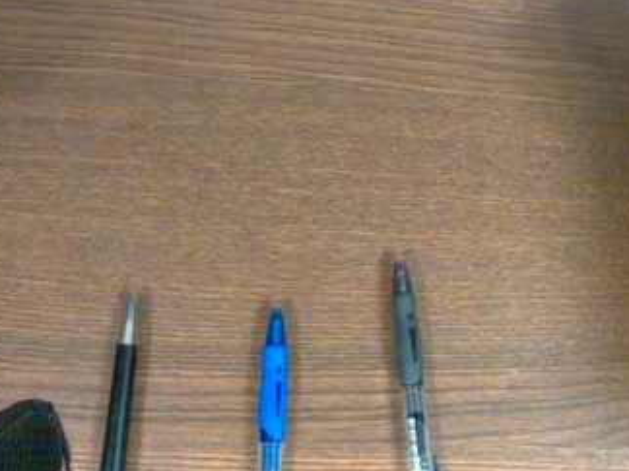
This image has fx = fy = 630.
### If a perception system reported the blue pen at (272, 400)'s side relative to the gripper in the camera view with left and right swapped by a bug, which side would it report, left or right?
right

### Viewed from the camera, which direction does the blue pen at (272, 400) move if it trades places with the grey pen at (424, 462): right or left?
right

### If I flick the grey pen at (424, 462) sideways toward whichever left-or-right border of the image is farthest, does it go left or right?
left

